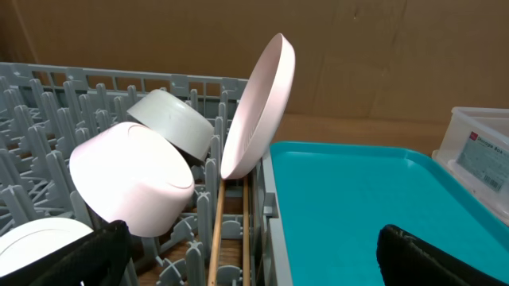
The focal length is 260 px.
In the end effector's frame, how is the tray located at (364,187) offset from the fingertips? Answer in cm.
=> 16.7cm right, 16.2cm down, 25.5cm forward
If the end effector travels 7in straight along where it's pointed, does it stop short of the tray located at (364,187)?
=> Yes
